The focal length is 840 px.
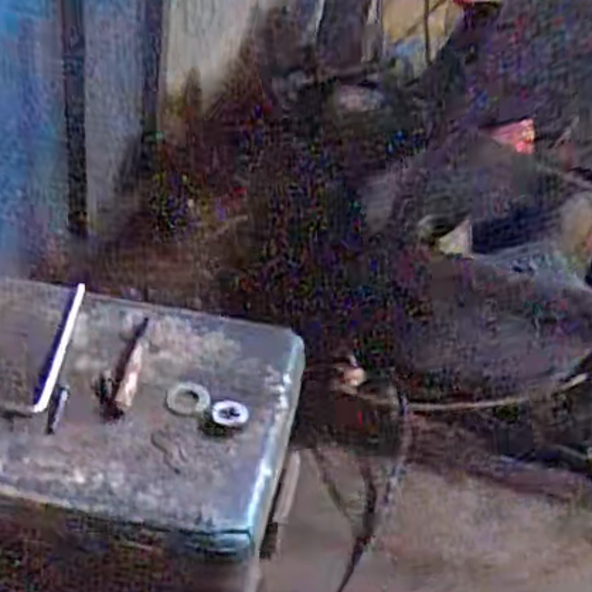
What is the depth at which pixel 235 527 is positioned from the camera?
27.31 inches

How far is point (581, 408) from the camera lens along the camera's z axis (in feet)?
4.399

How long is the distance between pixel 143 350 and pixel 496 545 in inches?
25.54

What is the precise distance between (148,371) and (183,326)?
7.3 centimetres

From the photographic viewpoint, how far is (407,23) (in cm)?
191.2

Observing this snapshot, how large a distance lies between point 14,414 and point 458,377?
0.784m

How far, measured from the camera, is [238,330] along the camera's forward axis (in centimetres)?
90.6

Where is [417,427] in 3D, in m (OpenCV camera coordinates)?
(0.191, 0.213, 1.336)

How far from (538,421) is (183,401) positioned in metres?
0.709

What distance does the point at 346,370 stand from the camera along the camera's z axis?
1.395 m

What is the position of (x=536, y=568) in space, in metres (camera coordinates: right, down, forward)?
(0.342, 0.392, 1.182)

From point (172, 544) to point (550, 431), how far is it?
798 mm

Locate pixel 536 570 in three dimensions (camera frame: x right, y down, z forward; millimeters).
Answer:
(342, 394, 1181)

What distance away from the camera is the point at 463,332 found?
4.430 ft

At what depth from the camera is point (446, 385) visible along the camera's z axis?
136.4 centimetres

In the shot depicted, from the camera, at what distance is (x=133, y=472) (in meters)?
0.743

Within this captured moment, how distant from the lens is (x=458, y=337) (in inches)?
53.43

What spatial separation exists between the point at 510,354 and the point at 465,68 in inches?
17.62
